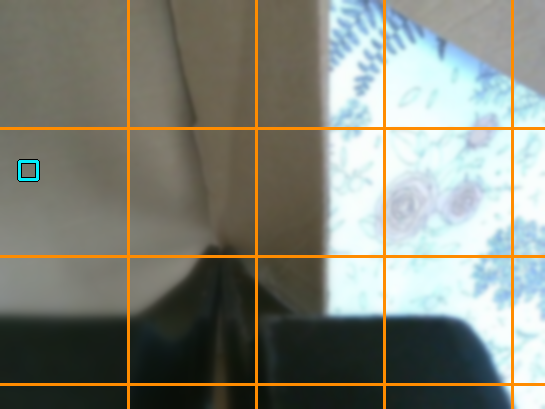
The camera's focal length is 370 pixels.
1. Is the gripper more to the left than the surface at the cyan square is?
no
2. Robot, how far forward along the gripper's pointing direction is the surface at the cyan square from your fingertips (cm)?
1
